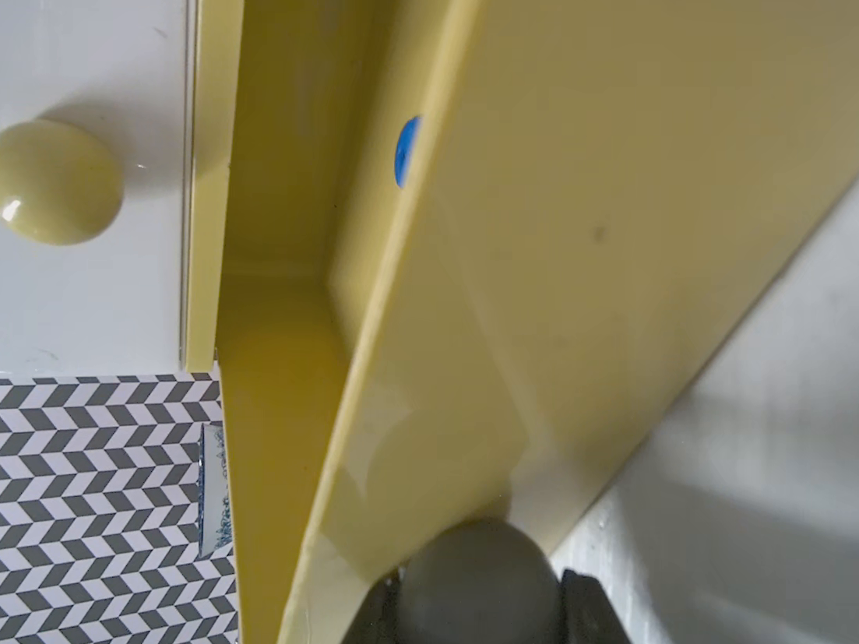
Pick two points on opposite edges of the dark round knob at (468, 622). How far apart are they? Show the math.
True size: about 2.3 cm
Edges: (397, 624), (560, 621)
Apparent size = sqrt((560 - 397)^2 + (624 - 621)^2) = 163 px
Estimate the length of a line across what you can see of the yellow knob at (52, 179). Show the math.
True size: about 2.8 cm
Edges: (29, 237), (74, 126)
Apparent size = sqrt((74 - 29)^2 + (237 - 126)^2) = 120 px
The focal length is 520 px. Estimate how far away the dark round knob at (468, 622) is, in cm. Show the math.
Depth = focal length * true size / apparent size = 520 * 2.3 / 163 = 7.3 cm
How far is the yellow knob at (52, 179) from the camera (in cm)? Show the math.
Depth = focal length * true size / apparent size = 520 * 2.8 / 120 = 12.1 cm
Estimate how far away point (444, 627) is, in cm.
7.3
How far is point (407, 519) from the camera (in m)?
0.08
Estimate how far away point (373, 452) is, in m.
0.06
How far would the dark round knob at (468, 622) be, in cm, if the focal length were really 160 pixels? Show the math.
Depth = focal length * true size / apparent size = 160 * 2.3 / 163 = 2.3 cm
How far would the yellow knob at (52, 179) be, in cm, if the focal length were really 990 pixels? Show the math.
Depth = focal length * true size / apparent size = 990 * 2.8 / 120 = 23.1 cm
